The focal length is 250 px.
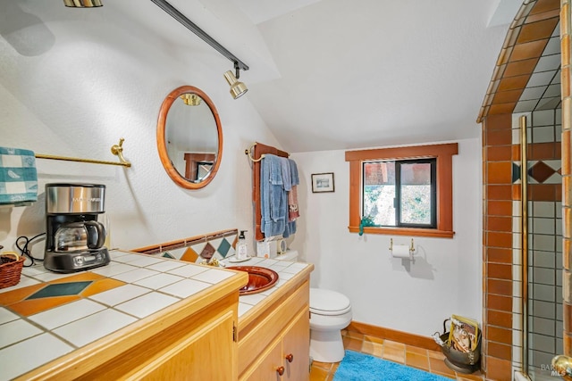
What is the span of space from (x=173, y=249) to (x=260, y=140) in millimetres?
1142

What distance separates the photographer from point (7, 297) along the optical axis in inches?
21.8

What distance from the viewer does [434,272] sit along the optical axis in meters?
2.07

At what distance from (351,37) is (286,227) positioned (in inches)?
58.5

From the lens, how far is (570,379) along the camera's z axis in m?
0.60

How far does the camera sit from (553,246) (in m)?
1.44

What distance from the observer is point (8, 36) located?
0.78m

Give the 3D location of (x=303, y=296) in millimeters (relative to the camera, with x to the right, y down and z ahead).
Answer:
(89, 546, 1277)

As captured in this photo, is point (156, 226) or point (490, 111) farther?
point (490, 111)

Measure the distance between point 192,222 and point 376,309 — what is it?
183 cm

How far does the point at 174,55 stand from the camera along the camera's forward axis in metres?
1.33

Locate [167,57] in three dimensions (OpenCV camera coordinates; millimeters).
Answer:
(-614, -690, 1290)

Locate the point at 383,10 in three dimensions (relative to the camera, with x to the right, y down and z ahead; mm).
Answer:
(482, -889, 1227)

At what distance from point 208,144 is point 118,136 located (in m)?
0.52

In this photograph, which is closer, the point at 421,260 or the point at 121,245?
the point at 121,245

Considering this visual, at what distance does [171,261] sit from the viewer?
2.76ft

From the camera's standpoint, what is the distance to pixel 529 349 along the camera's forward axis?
1553 mm

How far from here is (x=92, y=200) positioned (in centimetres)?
84

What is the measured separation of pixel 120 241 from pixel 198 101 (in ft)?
2.82

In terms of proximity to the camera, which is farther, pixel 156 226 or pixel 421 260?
pixel 421 260

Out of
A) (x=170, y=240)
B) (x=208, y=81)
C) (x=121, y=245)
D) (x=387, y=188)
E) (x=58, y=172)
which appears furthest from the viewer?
(x=387, y=188)

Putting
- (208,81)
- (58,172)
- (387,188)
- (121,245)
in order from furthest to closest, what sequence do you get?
(387,188), (208,81), (121,245), (58,172)

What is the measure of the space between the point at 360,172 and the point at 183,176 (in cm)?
160
